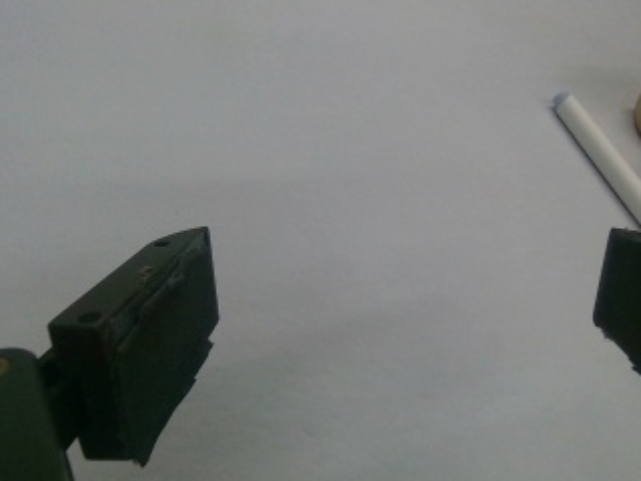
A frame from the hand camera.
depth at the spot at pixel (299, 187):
7 inches
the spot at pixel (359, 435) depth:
5 inches
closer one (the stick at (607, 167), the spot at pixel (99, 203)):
the spot at pixel (99, 203)
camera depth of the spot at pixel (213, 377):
5 inches
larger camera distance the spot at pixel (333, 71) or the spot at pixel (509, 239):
the spot at pixel (333, 71)
